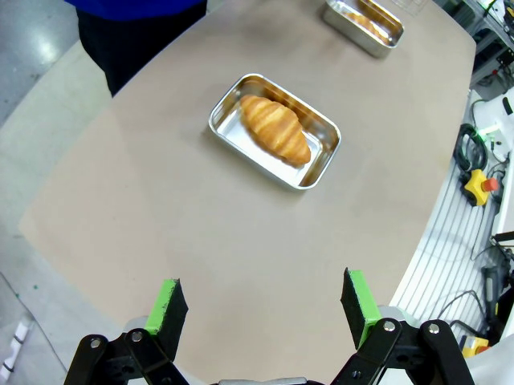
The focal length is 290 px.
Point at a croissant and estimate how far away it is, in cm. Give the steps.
Position in the image: (274, 124)
Opposite edges: (244, 96), (309, 160)
Apparent span = √((309 - 244)² + (160 - 96)²) = 91 px
Real span ≈ 14.8 cm
Depth = focal length × real span / apparent span = 290 × 14.8 / 91 = 47.2 cm
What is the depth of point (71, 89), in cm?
134.6
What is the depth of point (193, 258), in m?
0.418
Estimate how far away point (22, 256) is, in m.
1.133
